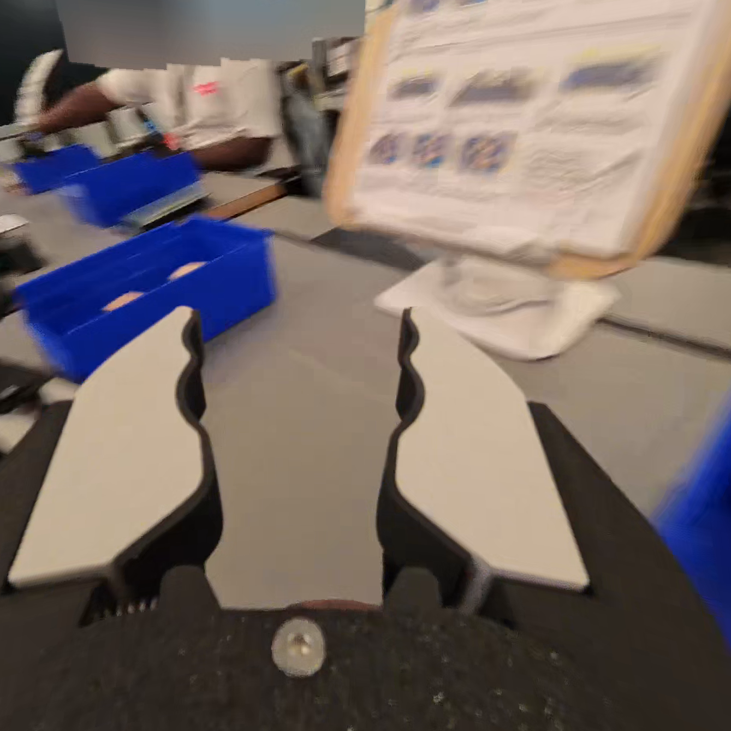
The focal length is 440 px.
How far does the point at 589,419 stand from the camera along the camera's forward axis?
39.9 cm

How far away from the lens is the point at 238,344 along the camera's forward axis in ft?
1.774

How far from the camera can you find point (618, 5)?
13.16 inches

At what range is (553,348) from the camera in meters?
0.471

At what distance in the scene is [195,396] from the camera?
0.093 metres

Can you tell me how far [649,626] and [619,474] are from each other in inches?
12.94

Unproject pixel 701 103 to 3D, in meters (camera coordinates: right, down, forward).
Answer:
(0.213, -0.171, 0.312)

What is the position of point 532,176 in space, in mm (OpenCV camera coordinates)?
(131, -156, 375)

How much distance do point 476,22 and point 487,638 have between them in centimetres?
49.1

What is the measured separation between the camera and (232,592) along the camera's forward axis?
29.8cm

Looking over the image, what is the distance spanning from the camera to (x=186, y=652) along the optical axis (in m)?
0.048

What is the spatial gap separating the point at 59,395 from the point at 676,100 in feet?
1.688

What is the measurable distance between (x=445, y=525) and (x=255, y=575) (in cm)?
28.1

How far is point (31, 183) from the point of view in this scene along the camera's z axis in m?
1.349

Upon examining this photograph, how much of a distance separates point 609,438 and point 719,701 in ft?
1.170

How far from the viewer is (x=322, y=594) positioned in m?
0.295

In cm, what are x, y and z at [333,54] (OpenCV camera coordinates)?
(-10.8, -92.4, 125.3)
